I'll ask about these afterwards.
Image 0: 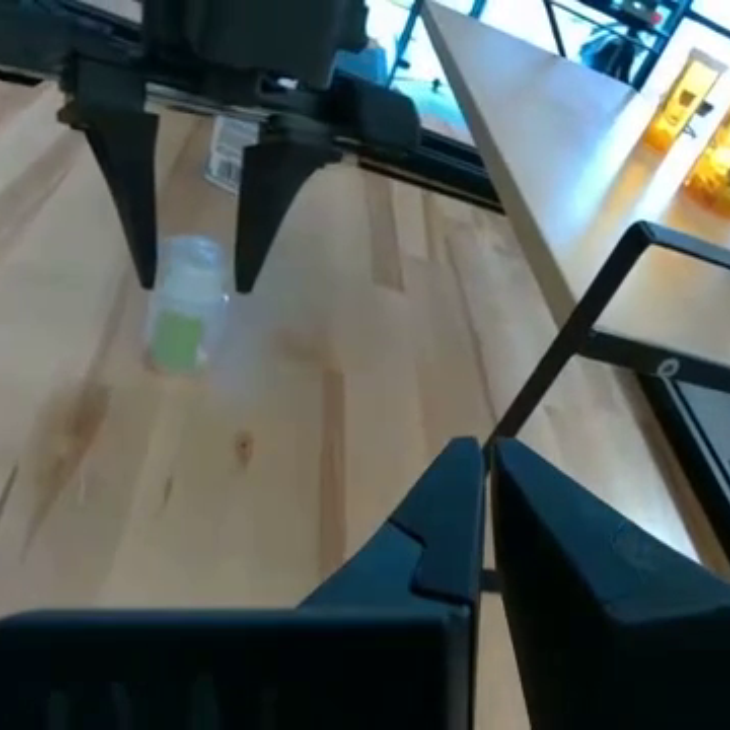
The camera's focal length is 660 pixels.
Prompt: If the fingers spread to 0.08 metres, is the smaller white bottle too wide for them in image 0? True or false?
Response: false

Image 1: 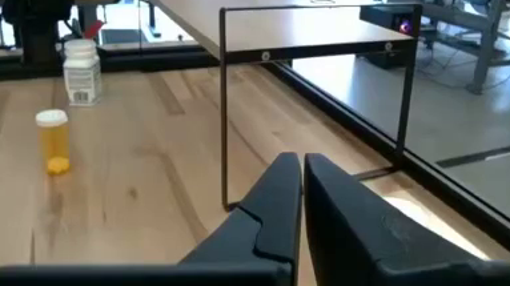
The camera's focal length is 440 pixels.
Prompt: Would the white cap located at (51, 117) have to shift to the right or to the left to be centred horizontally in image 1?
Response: right

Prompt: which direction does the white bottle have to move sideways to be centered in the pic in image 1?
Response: right

